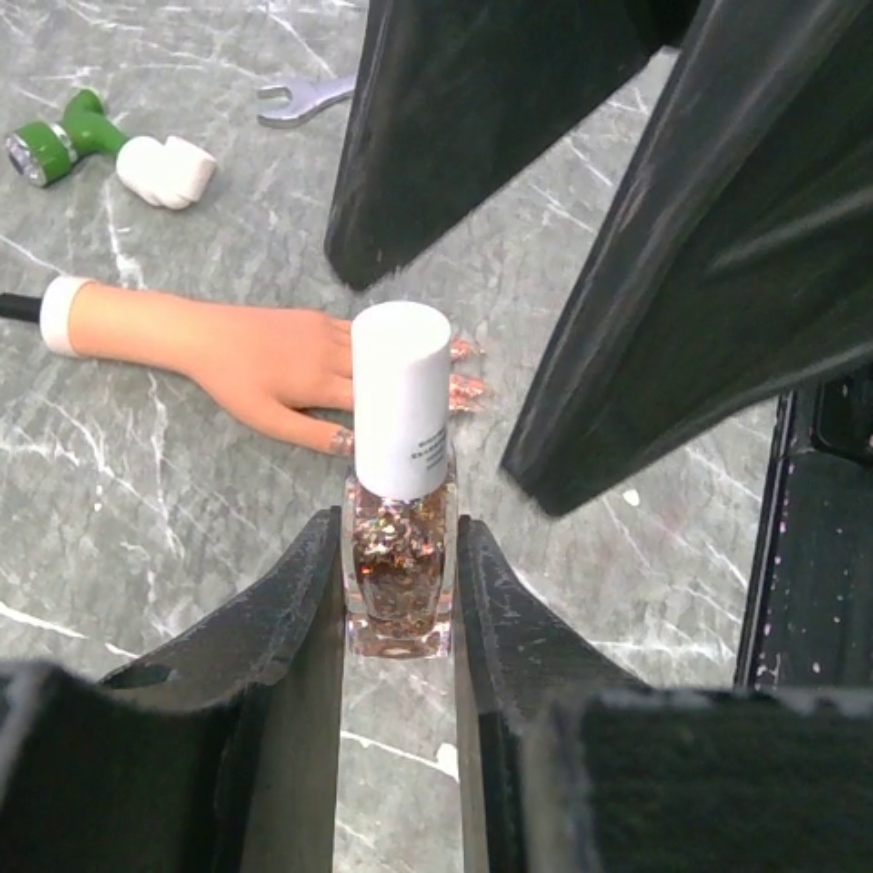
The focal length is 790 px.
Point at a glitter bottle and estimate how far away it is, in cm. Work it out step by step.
Position in the image: (397, 508)
Opposite edges: (350, 480), (453, 480)
Size in pixels = 453 - 350 = 103 px
Actual size ~ 1.8 cm
Distance = focal length * actual size / size in pixels = 790 * 1.8 / 103 = 13.8 cm
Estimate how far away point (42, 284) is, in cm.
52.0
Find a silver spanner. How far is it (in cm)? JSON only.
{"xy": [311, 95], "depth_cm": 60.0}
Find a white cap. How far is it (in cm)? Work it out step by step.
Position in the image: (402, 331)
Opposite edges: (401, 302), (401, 499)
Size in pixels = 499 - 302 = 197 px
Actual size ~ 3.2 cm
Distance = focal length * actual size / size in pixels = 790 * 3.2 / 197 = 12.8 cm
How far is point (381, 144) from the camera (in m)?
0.13
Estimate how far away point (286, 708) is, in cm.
6.3
